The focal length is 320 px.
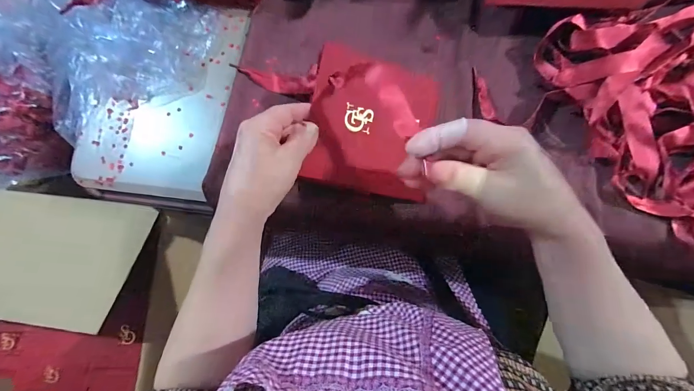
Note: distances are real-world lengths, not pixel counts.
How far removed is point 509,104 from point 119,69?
1.531ft

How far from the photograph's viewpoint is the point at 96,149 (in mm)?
396

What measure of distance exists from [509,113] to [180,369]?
0.42 metres

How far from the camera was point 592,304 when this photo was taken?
0.28m

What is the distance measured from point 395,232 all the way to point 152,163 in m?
0.38

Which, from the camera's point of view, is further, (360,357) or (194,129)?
(194,129)

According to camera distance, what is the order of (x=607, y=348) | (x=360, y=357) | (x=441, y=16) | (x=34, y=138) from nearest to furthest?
(x=360, y=357) → (x=607, y=348) → (x=441, y=16) → (x=34, y=138)

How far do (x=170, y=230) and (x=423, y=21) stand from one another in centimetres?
46.9

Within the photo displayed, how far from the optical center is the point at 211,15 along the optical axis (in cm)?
39.9

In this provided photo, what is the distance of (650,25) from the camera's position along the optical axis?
0.32 m

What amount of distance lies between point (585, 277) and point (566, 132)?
0.503 feet

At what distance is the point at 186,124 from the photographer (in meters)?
0.39

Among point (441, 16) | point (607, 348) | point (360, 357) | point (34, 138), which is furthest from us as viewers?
point (34, 138)

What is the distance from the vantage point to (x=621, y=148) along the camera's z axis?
324mm

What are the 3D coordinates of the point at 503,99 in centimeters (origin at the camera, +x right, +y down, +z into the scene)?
(17.6, -10.8, 36.0)

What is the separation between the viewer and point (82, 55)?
0.38 meters

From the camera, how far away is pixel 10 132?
1.754ft

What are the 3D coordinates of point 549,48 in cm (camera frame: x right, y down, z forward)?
(21.8, -15.8, 34.3)

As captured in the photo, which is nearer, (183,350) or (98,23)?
(183,350)

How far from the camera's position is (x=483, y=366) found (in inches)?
9.23

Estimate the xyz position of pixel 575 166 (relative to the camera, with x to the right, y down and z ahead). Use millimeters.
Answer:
(241, -30, 335)

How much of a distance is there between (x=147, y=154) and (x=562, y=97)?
47.6 centimetres

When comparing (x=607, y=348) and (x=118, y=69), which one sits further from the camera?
(x=118, y=69)
